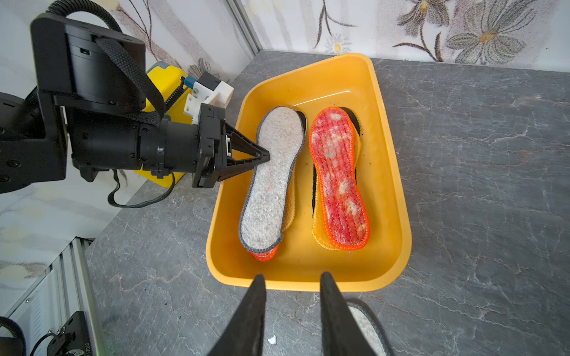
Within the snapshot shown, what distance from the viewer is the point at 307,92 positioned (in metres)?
0.41

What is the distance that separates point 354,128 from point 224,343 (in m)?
0.33

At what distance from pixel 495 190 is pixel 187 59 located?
0.70 metres

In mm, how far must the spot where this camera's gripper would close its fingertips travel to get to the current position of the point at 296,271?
189

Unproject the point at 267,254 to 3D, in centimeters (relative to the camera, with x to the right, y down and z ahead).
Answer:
(-2.9, 10.4, 27.5)

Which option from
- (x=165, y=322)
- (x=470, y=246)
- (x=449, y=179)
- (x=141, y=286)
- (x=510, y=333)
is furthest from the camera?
(x=141, y=286)

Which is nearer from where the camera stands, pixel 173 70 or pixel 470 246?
pixel 470 246

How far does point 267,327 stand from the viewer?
0.858 ft

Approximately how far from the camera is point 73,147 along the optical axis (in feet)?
0.58

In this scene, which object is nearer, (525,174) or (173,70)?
(525,174)

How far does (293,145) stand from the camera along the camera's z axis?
0.33 metres

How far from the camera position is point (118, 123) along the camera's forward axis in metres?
0.19

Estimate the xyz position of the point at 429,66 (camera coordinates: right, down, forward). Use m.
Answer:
(0.256, -0.181, 0.366)

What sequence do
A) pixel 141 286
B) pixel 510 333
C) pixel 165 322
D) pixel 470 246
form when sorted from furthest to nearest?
1. pixel 141 286
2. pixel 165 322
3. pixel 470 246
4. pixel 510 333

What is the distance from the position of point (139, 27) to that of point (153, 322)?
58.6 cm

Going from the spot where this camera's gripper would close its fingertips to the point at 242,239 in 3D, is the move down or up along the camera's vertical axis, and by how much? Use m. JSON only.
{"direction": "down", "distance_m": 0.034}

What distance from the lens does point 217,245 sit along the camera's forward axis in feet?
0.90

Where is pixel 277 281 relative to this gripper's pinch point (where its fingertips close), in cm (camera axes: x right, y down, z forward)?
(-1.3, 5.8, 12.0)

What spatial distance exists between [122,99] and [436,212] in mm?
357

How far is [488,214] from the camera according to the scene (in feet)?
0.76

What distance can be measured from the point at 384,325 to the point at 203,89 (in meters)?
0.35

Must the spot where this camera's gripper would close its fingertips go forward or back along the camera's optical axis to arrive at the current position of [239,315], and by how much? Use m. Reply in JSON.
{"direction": "back", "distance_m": 0.025}

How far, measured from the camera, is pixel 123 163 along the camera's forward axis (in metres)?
0.20

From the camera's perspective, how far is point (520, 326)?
0.18m

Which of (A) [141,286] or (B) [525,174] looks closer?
(B) [525,174]

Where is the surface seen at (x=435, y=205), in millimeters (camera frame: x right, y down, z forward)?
(186, 39, 257)

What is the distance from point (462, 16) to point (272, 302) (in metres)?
0.51
